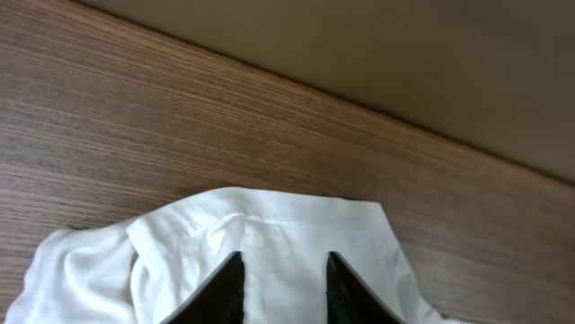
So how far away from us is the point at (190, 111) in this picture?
19.1 centimeters.

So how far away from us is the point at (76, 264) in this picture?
14.7 centimeters.

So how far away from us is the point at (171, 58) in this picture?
19.3 centimeters.

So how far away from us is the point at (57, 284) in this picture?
14.5 centimeters.

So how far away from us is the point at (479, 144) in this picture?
26.1 centimeters.

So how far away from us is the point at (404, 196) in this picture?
23.0 centimeters.

